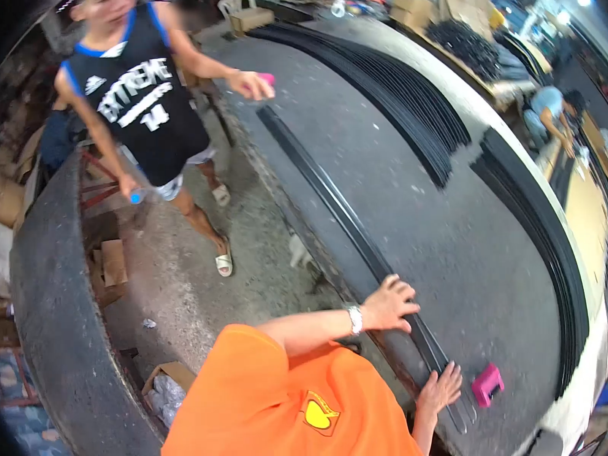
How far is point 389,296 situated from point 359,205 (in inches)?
9.81

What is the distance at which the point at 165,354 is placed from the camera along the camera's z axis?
115.8cm

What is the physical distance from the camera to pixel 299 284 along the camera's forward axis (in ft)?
4.443

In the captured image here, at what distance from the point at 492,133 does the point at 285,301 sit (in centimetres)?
139.0

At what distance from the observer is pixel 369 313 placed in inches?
18.52

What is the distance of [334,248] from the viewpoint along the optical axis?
571mm

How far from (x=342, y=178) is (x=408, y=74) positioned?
2.201 ft

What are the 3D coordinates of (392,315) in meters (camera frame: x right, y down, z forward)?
(0.197, 0.196, 0.472)

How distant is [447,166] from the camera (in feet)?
2.114

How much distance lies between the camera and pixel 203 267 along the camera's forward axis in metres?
1.331

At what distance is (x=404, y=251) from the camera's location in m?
0.570

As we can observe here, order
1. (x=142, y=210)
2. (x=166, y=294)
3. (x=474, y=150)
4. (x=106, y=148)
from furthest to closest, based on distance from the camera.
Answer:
(x=142, y=210)
(x=166, y=294)
(x=474, y=150)
(x=106, y=148)

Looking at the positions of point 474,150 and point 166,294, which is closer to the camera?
point 474,150

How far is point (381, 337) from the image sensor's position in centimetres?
52.5

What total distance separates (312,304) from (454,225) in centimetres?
93.2

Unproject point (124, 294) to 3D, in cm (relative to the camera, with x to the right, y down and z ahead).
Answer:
(-119.1, 42.6, 115.8)

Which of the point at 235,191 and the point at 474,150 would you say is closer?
the point at 474,150

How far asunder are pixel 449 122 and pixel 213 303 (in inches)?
59.49

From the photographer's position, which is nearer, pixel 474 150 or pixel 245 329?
pixel 245 329

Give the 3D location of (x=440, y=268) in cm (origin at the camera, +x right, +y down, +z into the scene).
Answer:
(37.3, 10.9, 55.9)

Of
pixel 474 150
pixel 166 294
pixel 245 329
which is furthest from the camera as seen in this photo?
pixel 166 294

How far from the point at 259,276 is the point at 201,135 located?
0.841m

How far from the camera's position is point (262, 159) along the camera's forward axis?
0.674 metres
